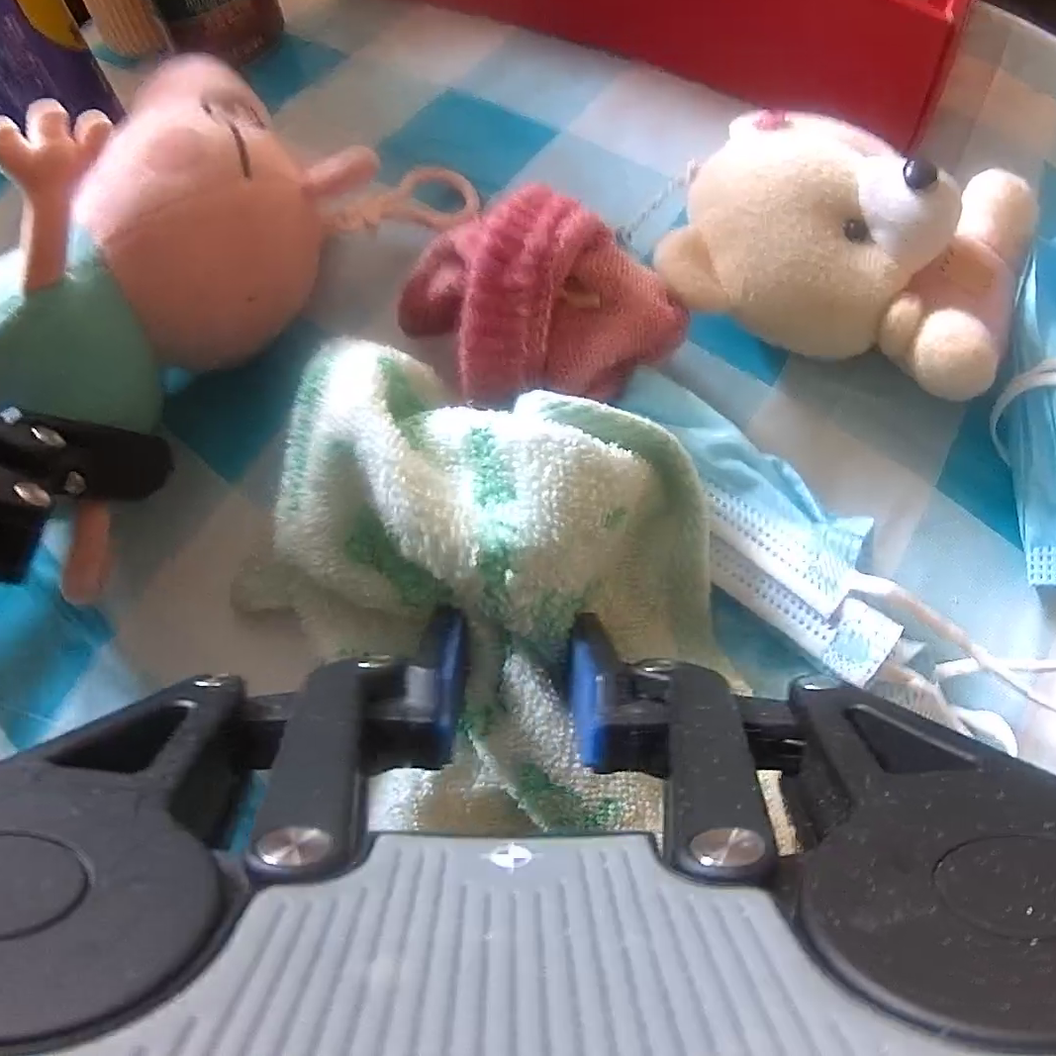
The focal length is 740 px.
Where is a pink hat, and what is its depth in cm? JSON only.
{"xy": [544, 303], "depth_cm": 16.4}
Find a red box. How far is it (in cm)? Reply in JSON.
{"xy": [742, 17], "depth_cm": 21.2}
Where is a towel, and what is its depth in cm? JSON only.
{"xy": [533, 513], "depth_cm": 12.9}
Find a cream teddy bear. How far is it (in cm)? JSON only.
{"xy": [836, 244], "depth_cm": 16.5}
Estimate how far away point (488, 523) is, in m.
0.130
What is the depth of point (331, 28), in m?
0.291
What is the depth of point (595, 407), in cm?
13.5
